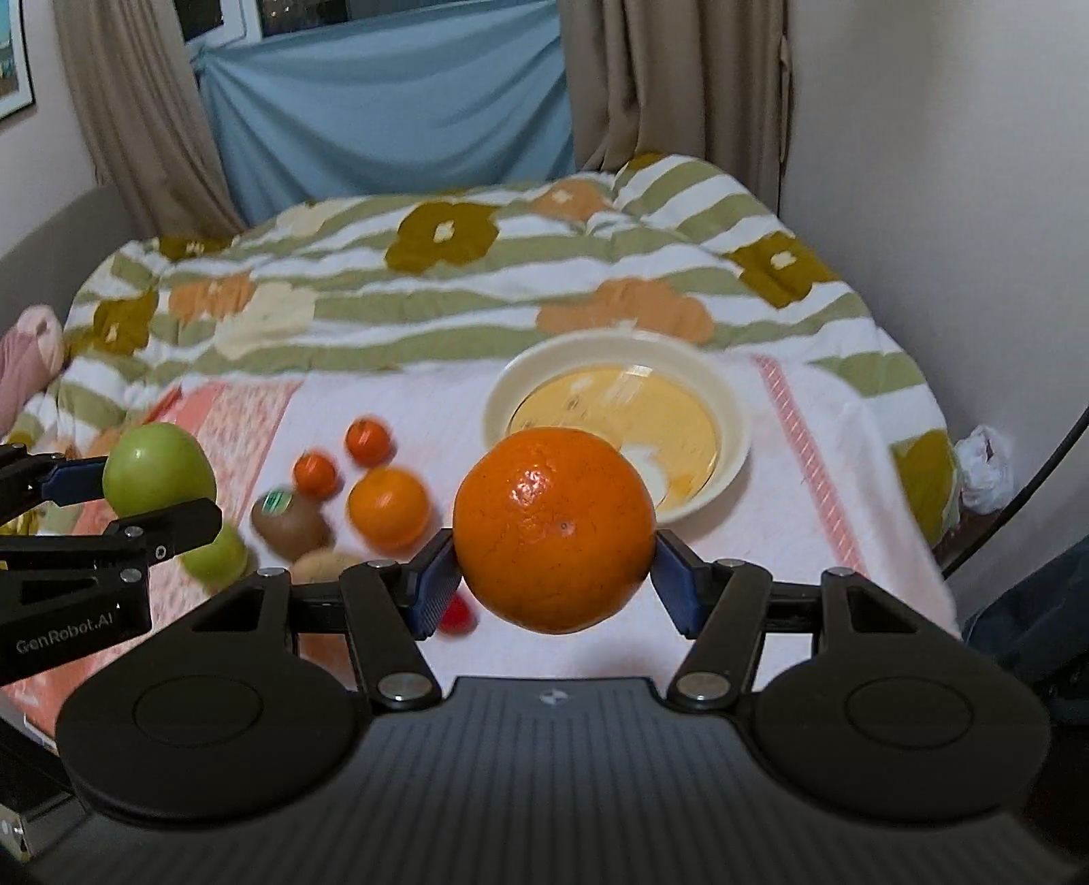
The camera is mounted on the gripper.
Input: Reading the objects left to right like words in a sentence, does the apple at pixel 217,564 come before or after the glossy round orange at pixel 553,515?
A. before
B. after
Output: A. before
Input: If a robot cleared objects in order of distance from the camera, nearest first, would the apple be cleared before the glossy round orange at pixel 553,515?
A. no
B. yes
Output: A. no
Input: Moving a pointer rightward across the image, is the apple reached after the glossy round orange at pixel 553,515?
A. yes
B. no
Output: B. no
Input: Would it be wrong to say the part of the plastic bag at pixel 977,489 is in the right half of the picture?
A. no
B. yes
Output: A. no
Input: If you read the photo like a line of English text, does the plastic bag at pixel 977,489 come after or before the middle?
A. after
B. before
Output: A. after
